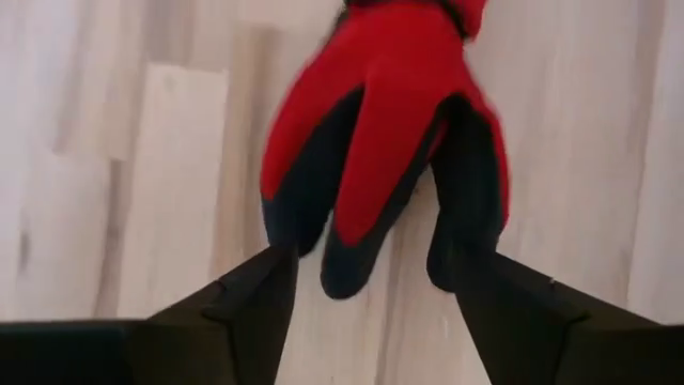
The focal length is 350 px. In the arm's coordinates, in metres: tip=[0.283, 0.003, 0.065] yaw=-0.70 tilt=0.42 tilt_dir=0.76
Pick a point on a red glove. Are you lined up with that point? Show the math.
Red glove: at (386, 112)
Spot straight below the gripper: (372, 252)
Error right in the picture: about 0.005 m
Error up in the picture: about 0.047 m
Picture right, in the arm's axes = (cos(yaw), sin(yaw)) = (cos(-0.70), sin(-0.70)) = (0.765, -0.644)
Picture up, in the arm's axes = (-sin(yaw), cos(yaw)) = (0.644, 0.765)
Move = error right * picture right + error up * picture up = 0.005 * (0.765, -0.644) + 0.047 * (0.644, 0.765) = (0.034, 0.033) m
Target = tip + move = (0.283, 0.003) + (0.034, 0.033) = (0.317, 0.036) m
Length of the move = sqrt(0.034^2 + 0.033^2) = 0.047 m
Lined up (within 0.02 m)? 0.047 >= 0.02, so no
